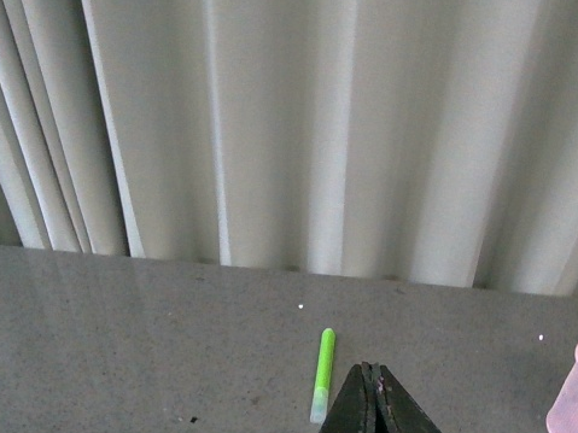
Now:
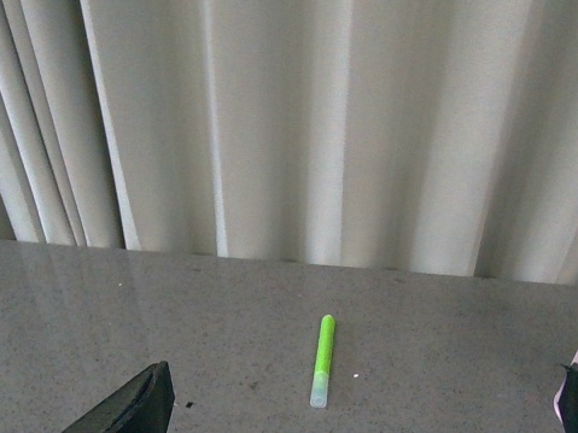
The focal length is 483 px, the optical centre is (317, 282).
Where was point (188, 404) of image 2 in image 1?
[193, 419]
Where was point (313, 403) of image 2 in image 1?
[312, 419]
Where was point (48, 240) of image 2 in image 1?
[54, 245]
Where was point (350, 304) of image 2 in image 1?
[350, 316]
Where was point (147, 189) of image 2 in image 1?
[152, 199]
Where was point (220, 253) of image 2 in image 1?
[223, 262]
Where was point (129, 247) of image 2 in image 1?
[133, 254]
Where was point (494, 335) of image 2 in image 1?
[490, 350]
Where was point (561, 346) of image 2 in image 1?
[556, 361]
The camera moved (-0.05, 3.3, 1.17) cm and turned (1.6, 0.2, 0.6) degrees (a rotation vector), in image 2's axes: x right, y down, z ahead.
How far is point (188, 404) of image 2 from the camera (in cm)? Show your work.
Same point in image 1: (193, 419)
Lens distortion: small
Without the rotation = (193, 419) rotated by (-1.6, -0.2, -0.6) degrees = (192, 435)
Parallax in y = 435 - 404 = 31 px
Pixels from centre = 435 - 282 = 153 px
Depth = (focal length · move down - pixels from centre · move ahead) / parallax = (483 · 3.3 - 153 · 1.17) / 31 = (1593.9 - 179.01) / 31 = 1414.89 / 31 = 45.6 cm
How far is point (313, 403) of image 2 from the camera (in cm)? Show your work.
Same point in image 1: (312, 419)
Lens distortion: small
Without the rotation = (312, 419) rotated by (-1.6, -0.2, -0.6) degrees = (312, 434)
Parallax in y = 434 - 403 = 31 px
Pixels from centre = 434 - 282 = 152 px
Depth = (focal length · move down - pixels from centre · move ahead) / parallax = (483 · 3.3 - 152 · 1.17) / 31 = (1593.9 - 177.84) / 31 = 1416.06 / 31 = 45.7 cm
